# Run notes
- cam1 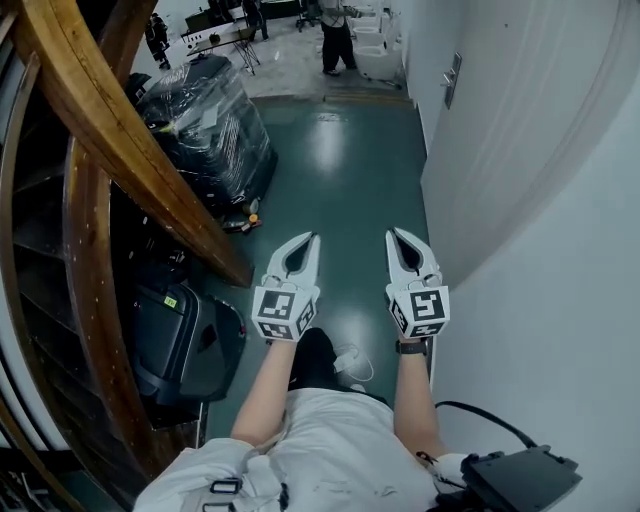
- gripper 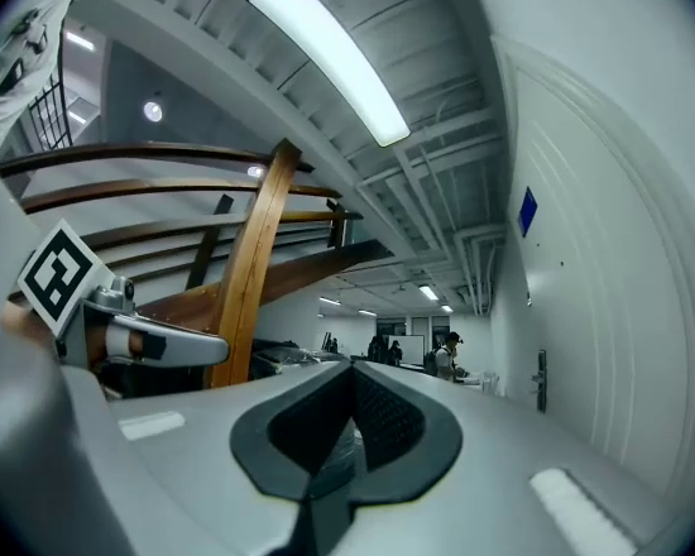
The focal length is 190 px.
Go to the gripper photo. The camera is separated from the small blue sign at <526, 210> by 67.4 cm.
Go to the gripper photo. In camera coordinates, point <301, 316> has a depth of 272.5 cm.
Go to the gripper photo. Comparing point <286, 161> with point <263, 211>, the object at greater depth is point <286, 161>.
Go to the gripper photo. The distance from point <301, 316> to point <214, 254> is 143.4 cm.
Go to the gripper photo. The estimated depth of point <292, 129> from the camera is 94.5 cm.
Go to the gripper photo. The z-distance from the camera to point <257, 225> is 81.3 cm.
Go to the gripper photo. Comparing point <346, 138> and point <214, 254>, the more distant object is point <214, 254>.
